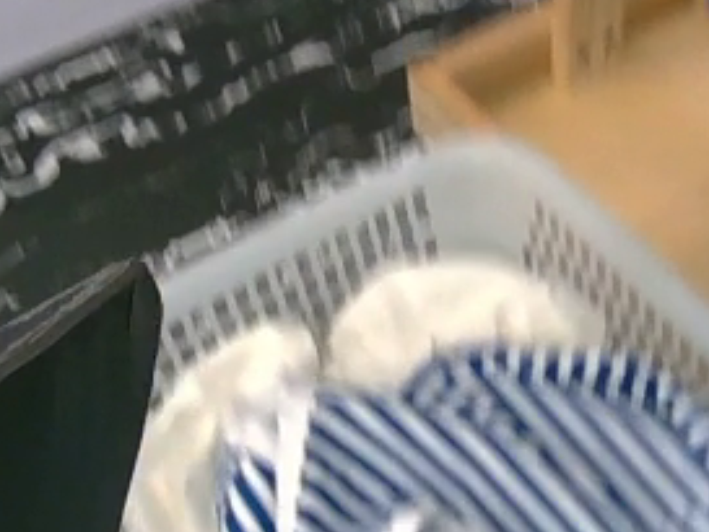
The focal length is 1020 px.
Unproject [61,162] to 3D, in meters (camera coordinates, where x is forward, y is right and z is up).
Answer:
(0.654, -0.184, 0.067)

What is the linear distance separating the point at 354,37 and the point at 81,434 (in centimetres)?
60.0

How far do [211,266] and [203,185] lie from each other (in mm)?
188

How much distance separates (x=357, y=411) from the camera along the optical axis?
356 mm

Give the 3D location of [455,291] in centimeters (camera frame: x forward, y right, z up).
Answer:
(45.6, 4.6, -1.1)

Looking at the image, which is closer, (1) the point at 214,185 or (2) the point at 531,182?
(2) the point at 531,182

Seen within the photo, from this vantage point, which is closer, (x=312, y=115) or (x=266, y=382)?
(x=266, y=382)

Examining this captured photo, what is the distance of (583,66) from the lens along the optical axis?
62.6 centimetres

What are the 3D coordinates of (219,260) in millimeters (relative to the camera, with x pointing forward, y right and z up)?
(449, -58, 3)

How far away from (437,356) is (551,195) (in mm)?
94

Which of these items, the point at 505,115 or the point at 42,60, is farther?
the point at 42,60

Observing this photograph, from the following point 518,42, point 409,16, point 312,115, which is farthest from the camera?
point 409,16

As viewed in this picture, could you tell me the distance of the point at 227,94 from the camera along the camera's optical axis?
677 mm

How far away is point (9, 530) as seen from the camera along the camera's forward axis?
0.353ft

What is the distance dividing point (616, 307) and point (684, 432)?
0.302ft

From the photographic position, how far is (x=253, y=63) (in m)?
0.69

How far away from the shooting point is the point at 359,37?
0.70 meters

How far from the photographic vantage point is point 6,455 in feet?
0.35

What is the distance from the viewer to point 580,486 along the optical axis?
350 mm

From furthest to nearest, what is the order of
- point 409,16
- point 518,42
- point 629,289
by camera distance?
point 409,16 > point 518,42 > point 629,289

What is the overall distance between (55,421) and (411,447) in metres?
0.24

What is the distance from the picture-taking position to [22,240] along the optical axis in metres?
0.62

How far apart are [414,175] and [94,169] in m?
0.26
